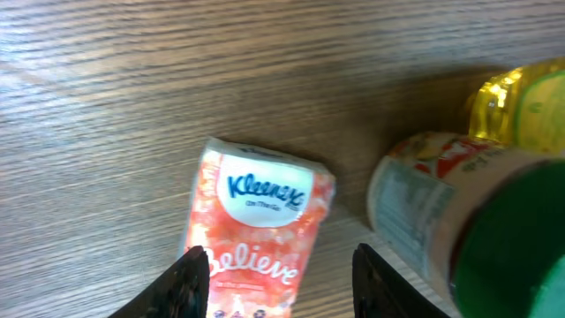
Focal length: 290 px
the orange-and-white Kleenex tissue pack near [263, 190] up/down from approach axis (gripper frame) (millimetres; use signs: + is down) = -9
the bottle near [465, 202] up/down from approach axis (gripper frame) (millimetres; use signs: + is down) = -19
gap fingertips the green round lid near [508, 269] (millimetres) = 64
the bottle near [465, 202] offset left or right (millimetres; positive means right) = 59
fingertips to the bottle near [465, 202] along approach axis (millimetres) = 5
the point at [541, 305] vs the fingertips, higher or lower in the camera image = lower
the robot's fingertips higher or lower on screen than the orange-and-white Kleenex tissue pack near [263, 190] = lower
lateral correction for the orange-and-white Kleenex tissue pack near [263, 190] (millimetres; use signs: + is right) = -7
